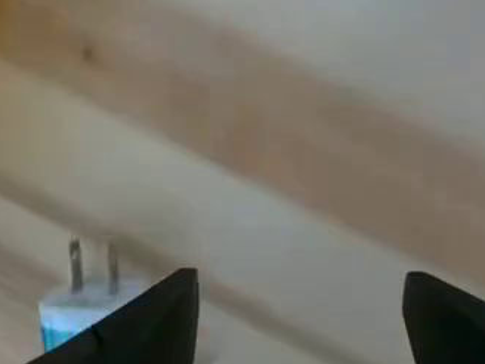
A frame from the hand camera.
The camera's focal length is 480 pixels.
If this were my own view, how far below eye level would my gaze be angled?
Approx. 75°
